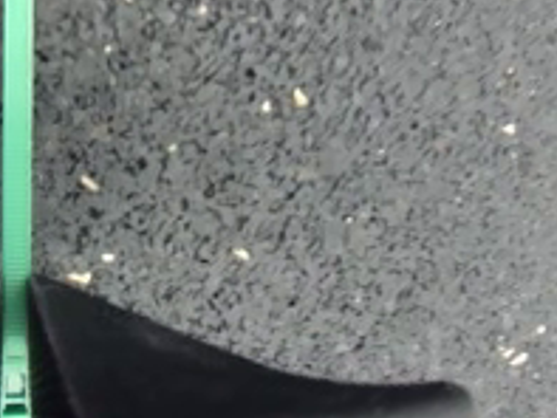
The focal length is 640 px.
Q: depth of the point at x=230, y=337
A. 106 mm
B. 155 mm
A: B.
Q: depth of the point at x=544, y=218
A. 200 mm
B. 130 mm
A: A.
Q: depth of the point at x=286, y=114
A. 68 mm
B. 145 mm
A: B.
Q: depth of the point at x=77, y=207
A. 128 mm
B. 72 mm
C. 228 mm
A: A.
